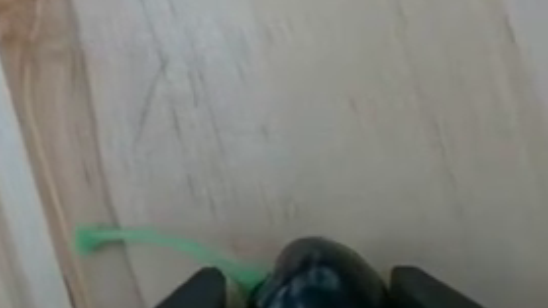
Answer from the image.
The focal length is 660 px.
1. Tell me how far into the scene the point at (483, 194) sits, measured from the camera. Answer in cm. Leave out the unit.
11.5
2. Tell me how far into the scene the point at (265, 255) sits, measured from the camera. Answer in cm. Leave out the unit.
11.4
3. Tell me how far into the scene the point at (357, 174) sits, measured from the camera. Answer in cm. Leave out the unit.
11.6
